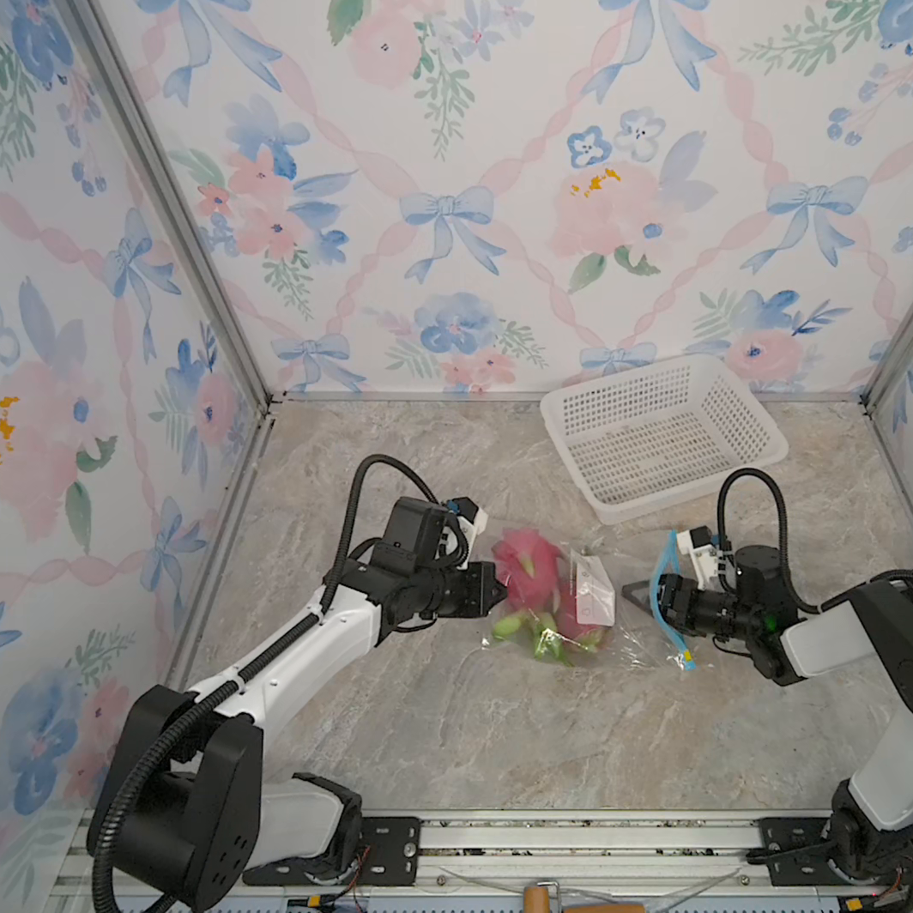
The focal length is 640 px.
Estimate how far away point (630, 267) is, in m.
1.050
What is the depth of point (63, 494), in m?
0.732
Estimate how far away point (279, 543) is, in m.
1.028
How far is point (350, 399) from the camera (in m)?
1.226
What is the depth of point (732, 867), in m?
0.751
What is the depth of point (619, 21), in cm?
79.4
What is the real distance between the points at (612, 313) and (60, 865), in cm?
107.6
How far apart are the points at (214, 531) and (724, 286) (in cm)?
96.0
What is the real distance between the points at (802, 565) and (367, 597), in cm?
70.3
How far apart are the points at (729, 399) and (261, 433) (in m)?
0.862
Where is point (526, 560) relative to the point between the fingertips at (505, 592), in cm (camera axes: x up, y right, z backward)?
3.9, 2.7, -2.2
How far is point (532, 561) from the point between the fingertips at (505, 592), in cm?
5.9
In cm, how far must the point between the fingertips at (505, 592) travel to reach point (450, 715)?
18.0
